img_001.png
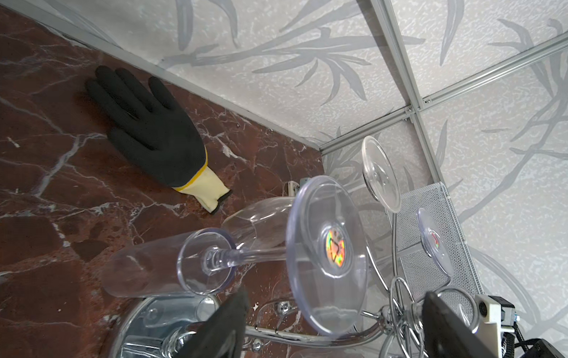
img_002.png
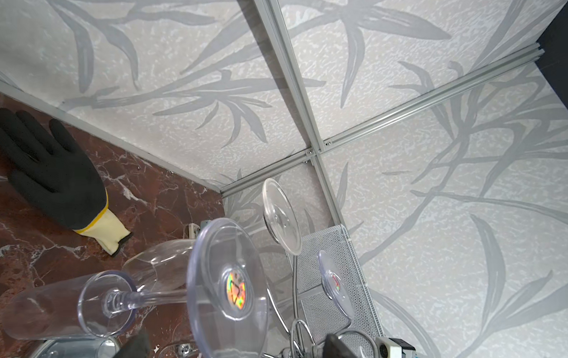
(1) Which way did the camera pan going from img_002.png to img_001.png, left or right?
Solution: left
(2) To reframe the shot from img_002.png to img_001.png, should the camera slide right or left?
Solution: left
